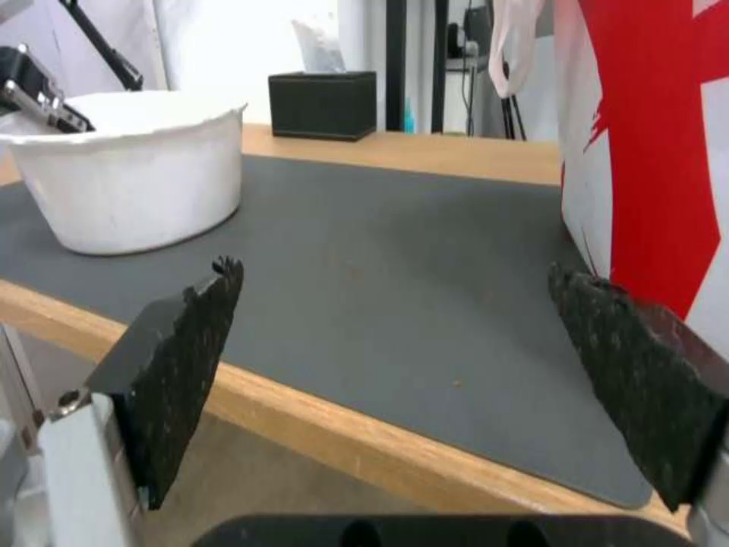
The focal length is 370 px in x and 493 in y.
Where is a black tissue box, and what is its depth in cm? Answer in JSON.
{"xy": [332, 107], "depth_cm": 74.0}
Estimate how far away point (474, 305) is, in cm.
30.3
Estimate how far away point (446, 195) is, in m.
0.489
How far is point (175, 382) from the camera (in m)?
0.089
